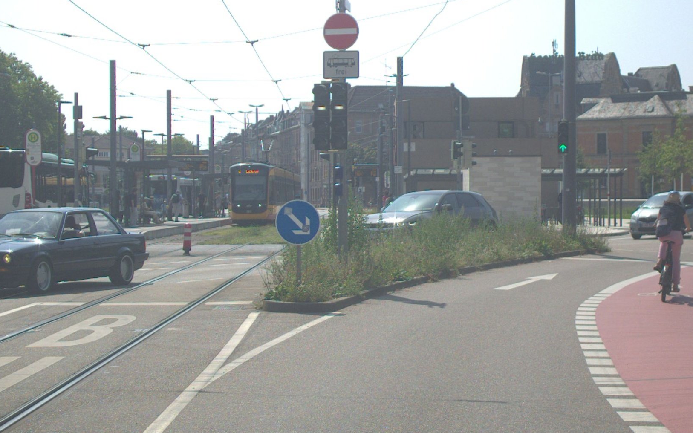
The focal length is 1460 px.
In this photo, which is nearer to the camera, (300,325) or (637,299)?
(300,325)

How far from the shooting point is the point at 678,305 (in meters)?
20.9

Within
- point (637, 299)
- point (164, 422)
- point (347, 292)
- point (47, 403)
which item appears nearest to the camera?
point (164, 422)

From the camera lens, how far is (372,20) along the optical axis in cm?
2315

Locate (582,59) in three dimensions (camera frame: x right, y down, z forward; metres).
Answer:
(5.90, -3.88, 36.43)

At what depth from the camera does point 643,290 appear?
23348 mm

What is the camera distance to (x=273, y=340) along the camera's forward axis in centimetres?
1519

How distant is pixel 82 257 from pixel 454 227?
9565mm

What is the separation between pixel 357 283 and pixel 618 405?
31.5 feet

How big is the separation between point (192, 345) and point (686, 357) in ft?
15.8

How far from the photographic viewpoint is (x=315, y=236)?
63.4 ft

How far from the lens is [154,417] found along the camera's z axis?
977cm

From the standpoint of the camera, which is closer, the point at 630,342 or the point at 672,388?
the point at 672,388

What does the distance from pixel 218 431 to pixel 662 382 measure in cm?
456

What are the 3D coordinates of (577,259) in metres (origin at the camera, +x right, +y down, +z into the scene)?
(5.17, 0.96, 32.69)

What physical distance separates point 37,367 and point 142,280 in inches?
500

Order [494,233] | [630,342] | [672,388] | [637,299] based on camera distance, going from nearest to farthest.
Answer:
[672,388], [630,342], [637,299], [494,233]

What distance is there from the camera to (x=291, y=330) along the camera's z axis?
1620 cm

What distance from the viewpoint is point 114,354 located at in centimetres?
1326

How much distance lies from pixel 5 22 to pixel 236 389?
31.8 meters

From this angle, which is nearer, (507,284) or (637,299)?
(637,299)

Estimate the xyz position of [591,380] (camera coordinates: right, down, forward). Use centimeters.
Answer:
(206, 137, 1230)

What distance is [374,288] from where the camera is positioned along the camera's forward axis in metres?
21.0
